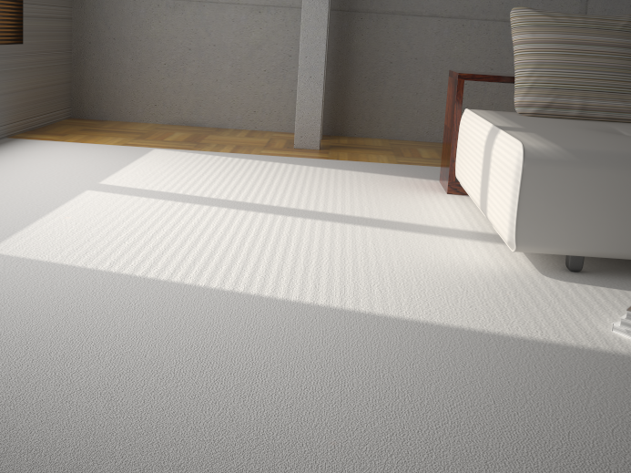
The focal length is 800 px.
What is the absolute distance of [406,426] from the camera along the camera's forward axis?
6.34ft

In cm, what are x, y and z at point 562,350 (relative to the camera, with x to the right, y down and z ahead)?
(75, 34, 246)

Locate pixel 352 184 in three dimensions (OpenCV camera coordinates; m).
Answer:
(0.23, -0.32, 4.87)

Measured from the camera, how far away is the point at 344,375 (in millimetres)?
2189

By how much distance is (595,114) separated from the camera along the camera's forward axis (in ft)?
14.1

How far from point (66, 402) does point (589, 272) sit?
86.7 inches

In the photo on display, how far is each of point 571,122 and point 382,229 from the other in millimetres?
1197

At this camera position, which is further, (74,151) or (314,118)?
(314,118)

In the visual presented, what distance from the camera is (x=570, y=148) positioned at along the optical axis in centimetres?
314

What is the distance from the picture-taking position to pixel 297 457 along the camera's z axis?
177 cm

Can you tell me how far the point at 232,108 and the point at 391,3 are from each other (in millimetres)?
1663

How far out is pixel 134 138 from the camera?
6190mm

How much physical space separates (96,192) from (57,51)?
2.96 metres

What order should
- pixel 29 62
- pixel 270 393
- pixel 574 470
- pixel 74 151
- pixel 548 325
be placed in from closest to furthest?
pixel 574 470 < pixel 270 393 < pixel 548 325 < pixel 74 151 < pixel 29 62

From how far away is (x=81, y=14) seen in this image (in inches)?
272

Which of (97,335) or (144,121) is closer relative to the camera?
(97,335)

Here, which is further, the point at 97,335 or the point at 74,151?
the point at 74,151

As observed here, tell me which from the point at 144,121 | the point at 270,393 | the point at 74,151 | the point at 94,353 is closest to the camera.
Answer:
the point at 270,393

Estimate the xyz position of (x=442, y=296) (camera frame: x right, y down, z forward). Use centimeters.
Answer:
(45, 21, 289)

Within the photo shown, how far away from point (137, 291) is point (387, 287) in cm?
89

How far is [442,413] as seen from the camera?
6.60ft

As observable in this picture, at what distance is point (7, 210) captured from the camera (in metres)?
3.73

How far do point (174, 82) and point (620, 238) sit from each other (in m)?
4.77
